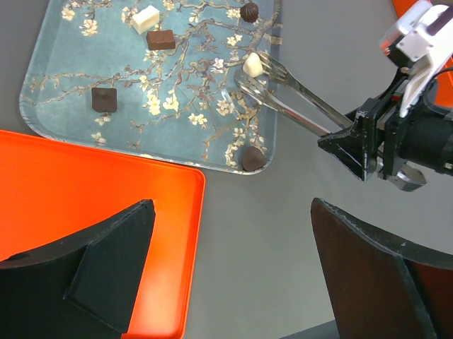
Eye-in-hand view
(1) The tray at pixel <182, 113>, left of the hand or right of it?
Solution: left
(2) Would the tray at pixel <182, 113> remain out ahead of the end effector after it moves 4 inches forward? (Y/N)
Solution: Y.
